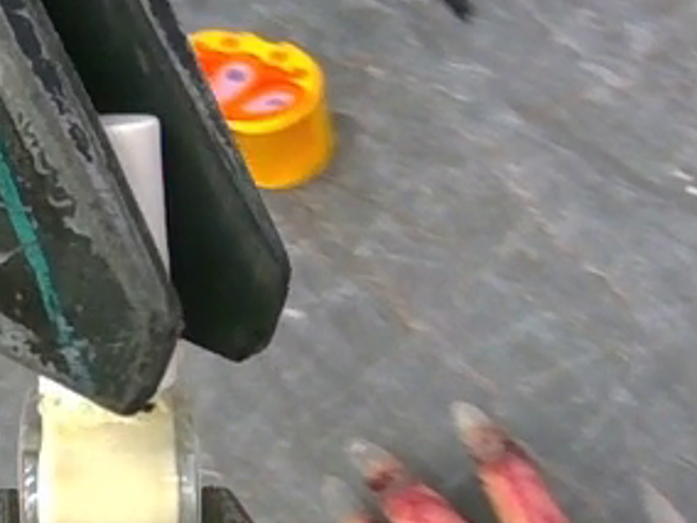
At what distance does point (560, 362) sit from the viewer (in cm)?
33.9

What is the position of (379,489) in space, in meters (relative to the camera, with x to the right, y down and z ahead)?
(0.008, 0.067, 0.312)

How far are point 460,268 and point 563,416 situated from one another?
0.061 m

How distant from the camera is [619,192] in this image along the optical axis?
37.0 centimetres

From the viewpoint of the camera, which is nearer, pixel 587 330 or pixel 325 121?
pixel 587 330

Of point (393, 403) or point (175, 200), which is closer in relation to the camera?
point (175, 200)

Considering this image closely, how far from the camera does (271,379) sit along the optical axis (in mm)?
349

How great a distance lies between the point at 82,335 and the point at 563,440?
23.8cm

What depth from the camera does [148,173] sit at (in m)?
0.112

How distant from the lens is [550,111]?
39.4cm

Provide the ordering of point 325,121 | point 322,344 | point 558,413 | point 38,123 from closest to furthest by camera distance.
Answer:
1. point 38,123
2. point 558,413
3. point 322,344
4. point 325,121

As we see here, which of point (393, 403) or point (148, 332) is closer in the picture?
point (148, 332)

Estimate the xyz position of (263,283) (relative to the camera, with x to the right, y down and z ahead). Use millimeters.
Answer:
(-10, 3, 119)

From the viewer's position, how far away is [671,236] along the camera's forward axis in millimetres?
358

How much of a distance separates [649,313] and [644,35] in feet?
0.367

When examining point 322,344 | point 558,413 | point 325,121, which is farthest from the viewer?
point 325,121

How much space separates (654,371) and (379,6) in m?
0.184

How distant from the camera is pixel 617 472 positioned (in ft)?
1.039

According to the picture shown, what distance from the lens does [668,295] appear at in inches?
13.64

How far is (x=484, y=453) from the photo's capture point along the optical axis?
0.308 meters

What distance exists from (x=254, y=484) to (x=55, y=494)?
224 millimetres

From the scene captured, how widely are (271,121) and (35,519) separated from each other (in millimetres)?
270

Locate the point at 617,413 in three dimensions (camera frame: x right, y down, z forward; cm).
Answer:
(7.6, 4.5, 32.7)
